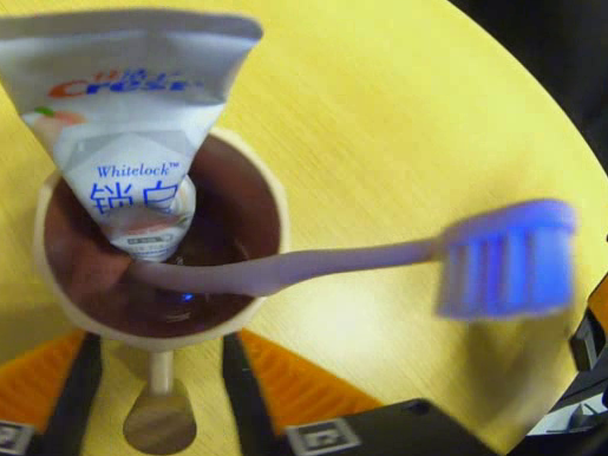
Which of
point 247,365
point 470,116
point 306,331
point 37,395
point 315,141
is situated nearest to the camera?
point 37,395

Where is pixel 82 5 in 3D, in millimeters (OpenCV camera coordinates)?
(-156, -193, 202)

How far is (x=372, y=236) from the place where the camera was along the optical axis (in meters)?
0.231

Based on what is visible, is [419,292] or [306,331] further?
[419,292]

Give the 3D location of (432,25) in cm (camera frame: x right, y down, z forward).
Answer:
(14.2, -20.1, 30.1)

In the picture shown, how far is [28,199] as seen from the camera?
0.167 meters

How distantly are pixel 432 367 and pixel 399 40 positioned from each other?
27.6 centimetres

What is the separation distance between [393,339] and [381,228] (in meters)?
0.077

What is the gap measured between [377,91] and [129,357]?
249mm

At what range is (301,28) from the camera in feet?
0.823

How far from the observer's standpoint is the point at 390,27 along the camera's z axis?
28.0 cm

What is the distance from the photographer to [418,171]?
0.839 feet

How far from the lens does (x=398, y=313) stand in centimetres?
22.7

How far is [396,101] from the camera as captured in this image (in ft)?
0.857

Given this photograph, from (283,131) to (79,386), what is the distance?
193mm

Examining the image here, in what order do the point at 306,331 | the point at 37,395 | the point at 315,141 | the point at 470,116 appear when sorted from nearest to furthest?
the point at 37,395
the point at 306,331
the point at 315,141
the point at 470,116

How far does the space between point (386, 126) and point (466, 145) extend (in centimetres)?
7.6

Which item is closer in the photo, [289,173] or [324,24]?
[289,173]

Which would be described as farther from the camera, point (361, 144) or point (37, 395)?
point (361, 144)

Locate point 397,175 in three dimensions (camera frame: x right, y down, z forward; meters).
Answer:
(0.064, -0.037, 0.250)

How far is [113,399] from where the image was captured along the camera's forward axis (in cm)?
16.2

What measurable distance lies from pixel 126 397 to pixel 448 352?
7.86 inches

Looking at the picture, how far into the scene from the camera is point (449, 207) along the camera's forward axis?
25.8 cm
